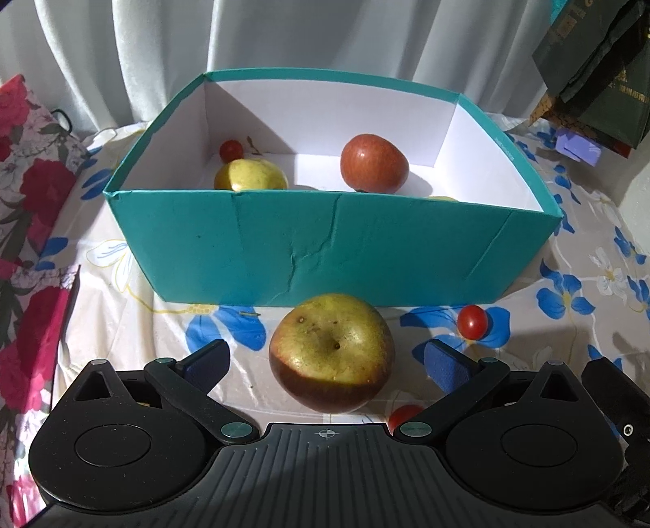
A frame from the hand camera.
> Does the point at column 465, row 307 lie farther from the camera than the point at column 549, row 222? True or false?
true
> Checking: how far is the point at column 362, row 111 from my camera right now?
The range from the camera to the point at column 362, row 111 is 30 centimetres.
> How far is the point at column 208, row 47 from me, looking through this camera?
By my estimate, the point at column 208, row 47 is 32 centimetres from the camera.
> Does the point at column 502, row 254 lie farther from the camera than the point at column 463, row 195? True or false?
false
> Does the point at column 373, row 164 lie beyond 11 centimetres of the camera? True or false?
true
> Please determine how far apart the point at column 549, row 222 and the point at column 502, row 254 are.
The straight-line distance between the point at column 549, row 222 and the point at column 502, row 254 is 4 centimetres.
